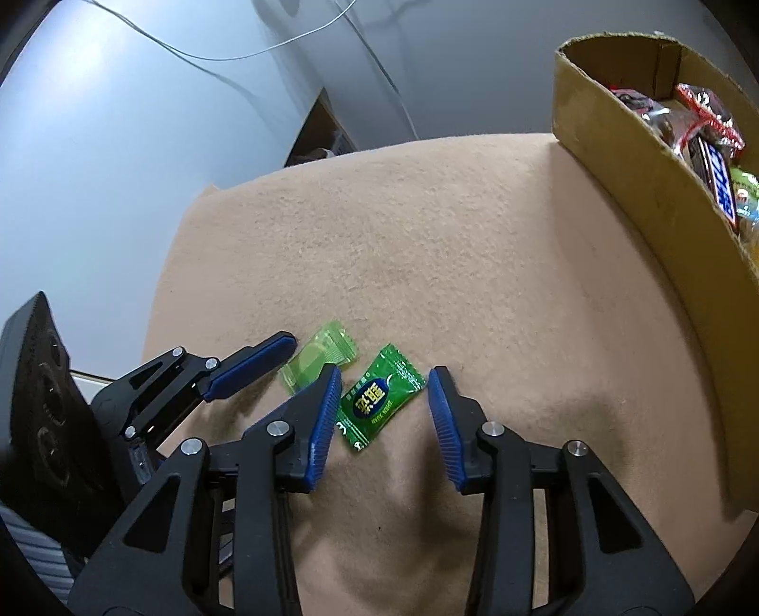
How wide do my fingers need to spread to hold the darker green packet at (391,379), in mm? 23 mm
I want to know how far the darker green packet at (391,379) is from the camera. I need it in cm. 12.9 cm
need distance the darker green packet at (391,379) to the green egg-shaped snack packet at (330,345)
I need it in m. 0.038 m
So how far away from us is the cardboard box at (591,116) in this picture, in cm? 9.8 cm
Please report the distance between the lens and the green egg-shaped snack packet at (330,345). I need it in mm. 148 mm
